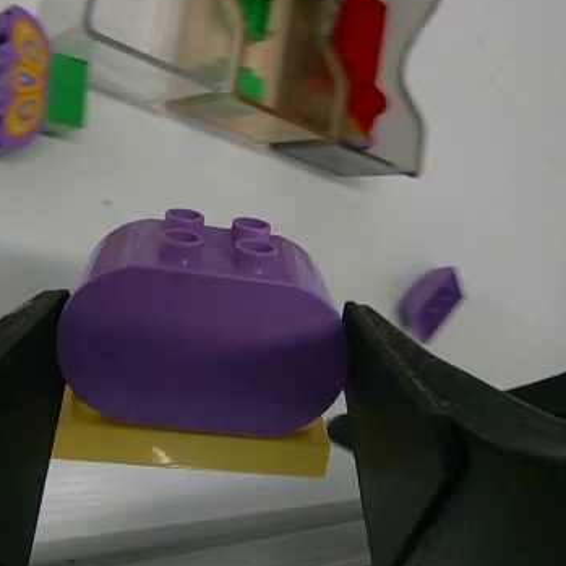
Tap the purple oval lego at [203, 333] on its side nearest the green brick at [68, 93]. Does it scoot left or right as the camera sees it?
right
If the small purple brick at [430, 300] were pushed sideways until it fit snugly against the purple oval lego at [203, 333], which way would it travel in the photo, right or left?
left
